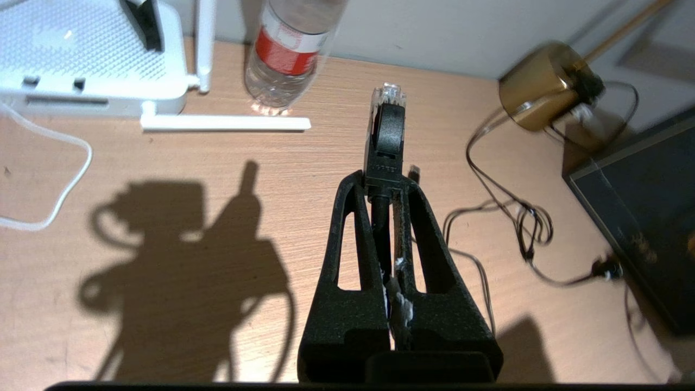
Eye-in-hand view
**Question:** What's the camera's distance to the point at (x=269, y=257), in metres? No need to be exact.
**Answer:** 0.37 metres

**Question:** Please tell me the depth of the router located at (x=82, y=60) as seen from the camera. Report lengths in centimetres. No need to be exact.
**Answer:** 32 centimetres

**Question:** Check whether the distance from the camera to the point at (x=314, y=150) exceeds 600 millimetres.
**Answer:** no

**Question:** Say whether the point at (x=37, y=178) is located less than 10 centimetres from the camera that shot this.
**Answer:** no

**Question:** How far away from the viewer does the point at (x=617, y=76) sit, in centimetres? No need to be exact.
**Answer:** 74 centimetres

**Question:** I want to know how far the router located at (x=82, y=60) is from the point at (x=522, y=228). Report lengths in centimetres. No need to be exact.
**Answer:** 58 centimetres

